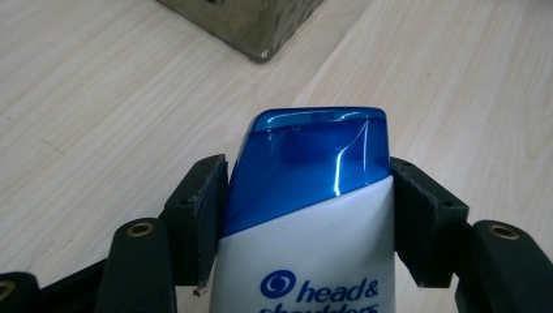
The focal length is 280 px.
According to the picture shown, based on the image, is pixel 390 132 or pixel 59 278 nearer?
pixel 59 278

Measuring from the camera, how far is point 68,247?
14.4 centimetres

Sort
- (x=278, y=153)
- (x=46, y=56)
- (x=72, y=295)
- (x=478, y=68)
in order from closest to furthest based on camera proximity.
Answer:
(x=72, y=295), (x=278, y=153), (x=46, y=56), (x=478, y=68)

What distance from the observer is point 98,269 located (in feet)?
0.210

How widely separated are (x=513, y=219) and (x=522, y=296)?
0.171 m

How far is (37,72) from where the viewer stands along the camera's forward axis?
0.588 ft

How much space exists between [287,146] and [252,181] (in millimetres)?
14

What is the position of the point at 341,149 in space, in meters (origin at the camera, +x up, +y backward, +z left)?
(0.002, -0.082, -0.019)

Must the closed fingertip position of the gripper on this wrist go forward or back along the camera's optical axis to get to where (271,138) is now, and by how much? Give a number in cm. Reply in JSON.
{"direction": "back", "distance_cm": 3.0}

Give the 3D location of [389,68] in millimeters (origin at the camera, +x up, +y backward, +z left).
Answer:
(68, -216, -86)

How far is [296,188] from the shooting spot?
79 mm

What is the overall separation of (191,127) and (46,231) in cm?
9.3

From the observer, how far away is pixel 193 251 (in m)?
0.070

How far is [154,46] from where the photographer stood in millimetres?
198

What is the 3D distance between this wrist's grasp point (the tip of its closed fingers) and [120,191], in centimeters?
10.7

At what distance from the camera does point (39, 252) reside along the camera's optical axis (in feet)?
0.463

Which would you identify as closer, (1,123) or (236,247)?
(236,247)

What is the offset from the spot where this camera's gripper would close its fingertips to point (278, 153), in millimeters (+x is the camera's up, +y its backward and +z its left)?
(8, 31, 9)

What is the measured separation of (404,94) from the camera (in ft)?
0.683

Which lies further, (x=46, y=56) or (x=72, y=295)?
(x=46, y=56)

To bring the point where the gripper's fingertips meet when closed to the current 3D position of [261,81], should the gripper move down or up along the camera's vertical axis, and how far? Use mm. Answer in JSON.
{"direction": "up", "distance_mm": 60}

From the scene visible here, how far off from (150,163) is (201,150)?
3.0cm

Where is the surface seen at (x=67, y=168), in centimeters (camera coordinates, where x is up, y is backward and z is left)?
(-0.7, -15.8, 11.8)

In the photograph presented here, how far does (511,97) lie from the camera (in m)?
0.220

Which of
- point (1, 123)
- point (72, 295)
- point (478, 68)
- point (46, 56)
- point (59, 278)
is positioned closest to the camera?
point (72, 295)

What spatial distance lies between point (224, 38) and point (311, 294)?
181 mm
